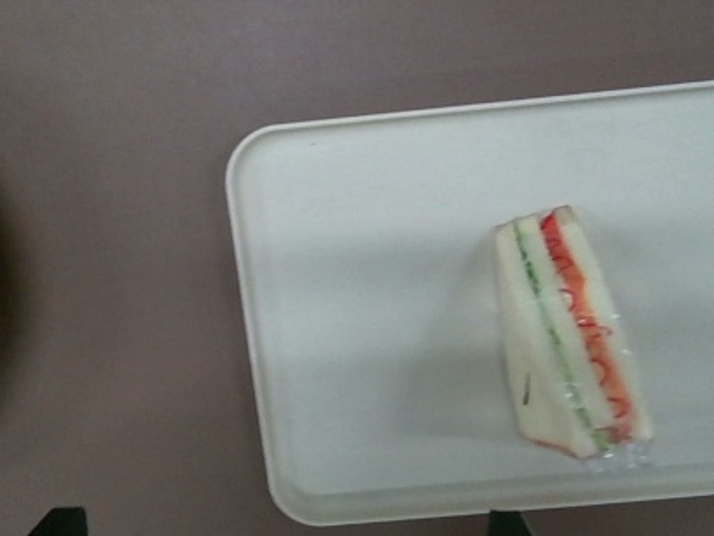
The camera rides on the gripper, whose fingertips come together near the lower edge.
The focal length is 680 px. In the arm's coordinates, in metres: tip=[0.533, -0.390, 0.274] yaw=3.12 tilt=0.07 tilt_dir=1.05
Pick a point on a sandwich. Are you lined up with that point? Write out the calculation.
Sandwich: pixel (569, 330)
Going straight down, the gripper lands at: (336, 286)
Gap right in the image: about 0.129 m
Gap up in the image: about -0.012 m
Image right, in the arm's axes = (cos(yaw), sin(yaw)) = (cos(3.12), sin(3.12)) = (-1.000, 0.022)
Image up, in the arm's axes = (-sin(yaw), cos(yaw)) = (-0.022, -1.000)
Move = gap right * image right + gap up * image up = 0.129 * (-1.000, 0.022) + (-0.012) * (-0.022, -1.000) = (-0.129, 0.015) m
Goal = tip + move = (0.533, -0.390) + (-0.129, 0.015) = (0.404, -0.375) m
Length of the move = sqrt((-0.129)^2 + 0.015^2) = 0.130 m
Lined up (within 0.02 m)? 0.130 >= 0.02, so no
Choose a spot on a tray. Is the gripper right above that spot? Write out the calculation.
Tray: pixel (304, 467)
Going straight down, the gripper lands at: (336, 286)
Gap right in the image: about -0.022 m
Gap up in the image: about -0.127 m
Image right, in the arm's axes = (cos(yaw), sin(yaw)) = (cos(3.12), sin(3.12)) = (-1.000, 0.022)
Image up, in the arm's axes = (-sin(yaw), cos(yaw)) = (-0.022, -1.000)
Move = gap right * image right + gap up * image up = -0.022 * (-1.000, 0.022) + (-0.127) * (-0.022, -1.000) = (0.025, 0.127) m
Goal = tip + move = (0.533, -0.390) + (0.025, 0.127) = (0.558, -0.263) m
Length of the move = sqrt(0.025^2 + 0.127^2) = 0.129 m
Lined up (within 0.02 m)? 0.129 >= 0.02, so no
